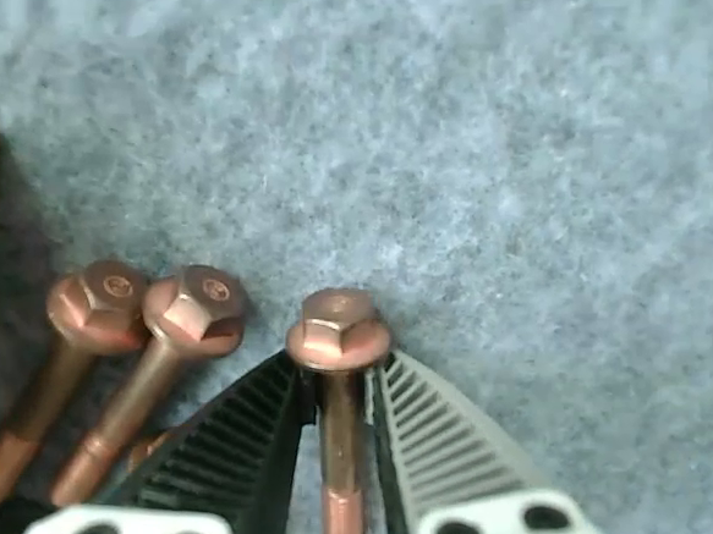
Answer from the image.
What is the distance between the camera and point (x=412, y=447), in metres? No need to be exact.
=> 0.09
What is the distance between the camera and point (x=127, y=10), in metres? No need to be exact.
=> 0.10
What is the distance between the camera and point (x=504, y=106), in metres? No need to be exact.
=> 0.10
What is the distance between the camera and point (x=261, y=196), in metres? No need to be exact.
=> 0.11
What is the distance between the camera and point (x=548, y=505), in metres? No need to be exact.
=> 0.08
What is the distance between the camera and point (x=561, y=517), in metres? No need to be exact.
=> 0.08
